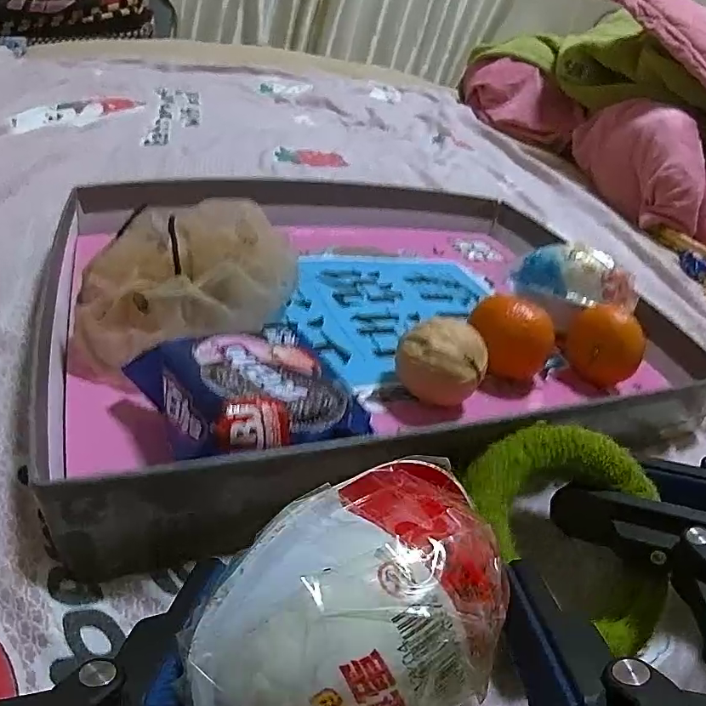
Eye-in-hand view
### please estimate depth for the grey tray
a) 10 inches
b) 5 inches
b

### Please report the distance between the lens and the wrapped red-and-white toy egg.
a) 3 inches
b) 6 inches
a

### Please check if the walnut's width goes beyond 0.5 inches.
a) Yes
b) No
a

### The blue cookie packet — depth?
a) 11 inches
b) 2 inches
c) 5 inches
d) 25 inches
c

